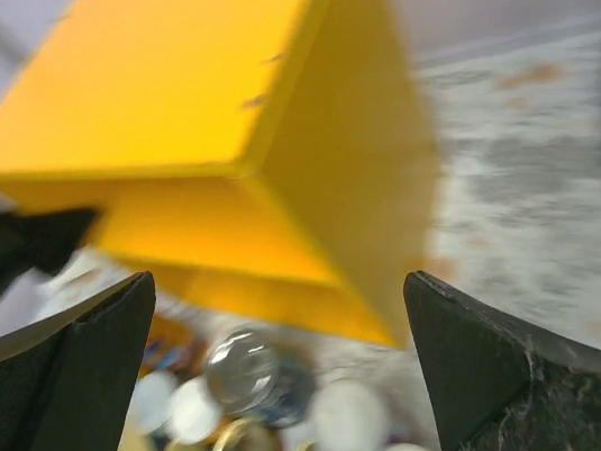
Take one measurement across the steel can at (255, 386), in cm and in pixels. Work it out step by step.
Real size ≈ 6.9 cm
Endpoints: (246, 415), (270, 343)
Apparent size = sqrt((270 - 246)^2 + (415 - 343)^2) = 76 px
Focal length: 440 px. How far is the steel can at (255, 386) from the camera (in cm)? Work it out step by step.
Distance from the camera = focal length * real size / apparent size = 440 * 6.9 / 76 = 39.9 cm
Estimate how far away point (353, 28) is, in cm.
30.4
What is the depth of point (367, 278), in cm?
36.1
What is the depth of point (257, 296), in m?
0.590
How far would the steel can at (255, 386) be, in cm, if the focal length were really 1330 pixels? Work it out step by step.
Distance from the camera = focal length * real size / apparent size = 1330 * 6.9 / 76 = 120.8 cm
